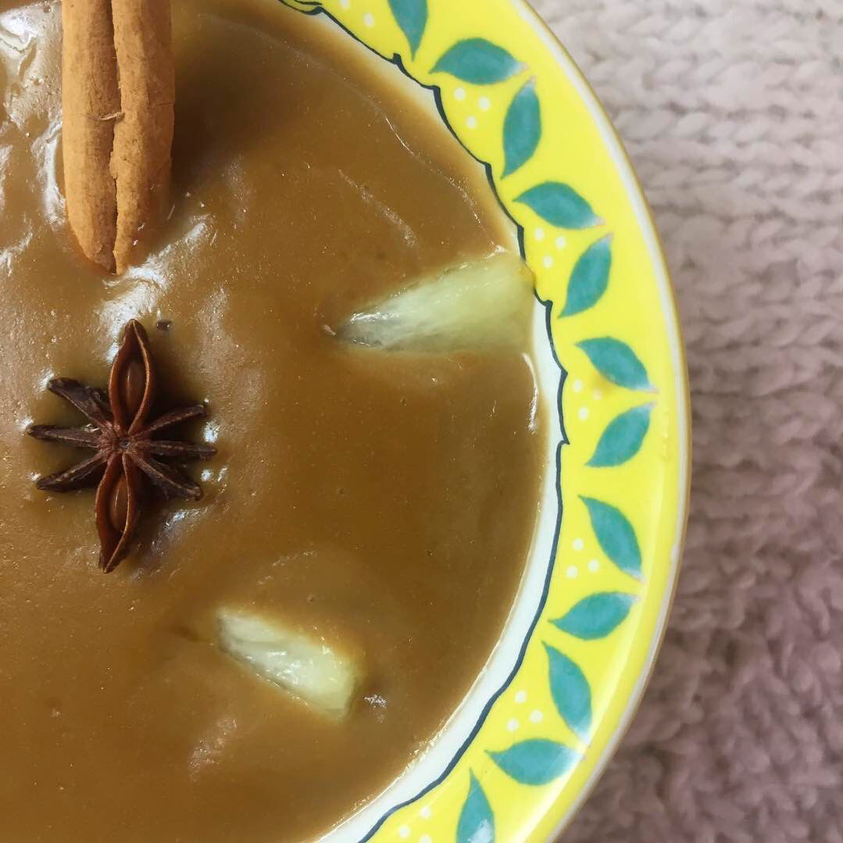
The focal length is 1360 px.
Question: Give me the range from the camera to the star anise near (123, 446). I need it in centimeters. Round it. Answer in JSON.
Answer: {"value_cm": 18}

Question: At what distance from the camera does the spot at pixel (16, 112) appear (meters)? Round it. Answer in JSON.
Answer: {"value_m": 0.17}

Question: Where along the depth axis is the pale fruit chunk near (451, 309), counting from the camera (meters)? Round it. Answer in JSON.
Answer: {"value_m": 0.17}

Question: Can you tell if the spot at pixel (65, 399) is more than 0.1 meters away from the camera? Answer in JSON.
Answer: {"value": true}

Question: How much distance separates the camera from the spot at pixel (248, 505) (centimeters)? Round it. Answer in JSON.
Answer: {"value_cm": 17}

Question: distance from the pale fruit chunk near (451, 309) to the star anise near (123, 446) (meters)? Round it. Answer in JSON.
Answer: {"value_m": 0.05}

